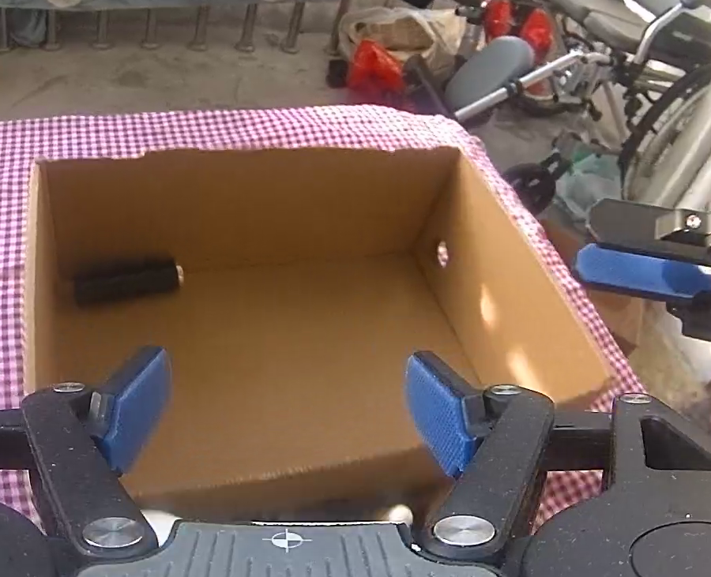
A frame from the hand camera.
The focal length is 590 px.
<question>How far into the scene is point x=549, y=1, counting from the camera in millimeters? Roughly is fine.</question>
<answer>1234 mm</answer>
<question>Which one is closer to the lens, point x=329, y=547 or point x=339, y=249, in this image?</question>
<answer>point x=329, y=547</answer>
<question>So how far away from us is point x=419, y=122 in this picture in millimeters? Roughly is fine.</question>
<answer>641 mm</answer>
